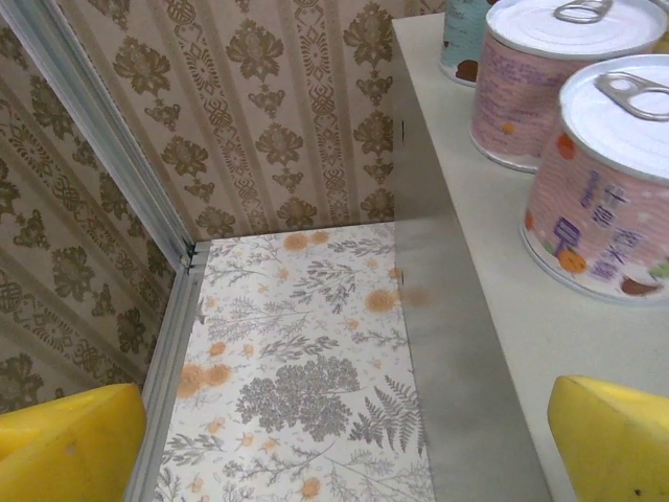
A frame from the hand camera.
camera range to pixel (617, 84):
15 cm
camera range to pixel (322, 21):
46 cm
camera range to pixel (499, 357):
16 cm
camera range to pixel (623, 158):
12 cm
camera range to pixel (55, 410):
8 cm
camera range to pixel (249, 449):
47 cm
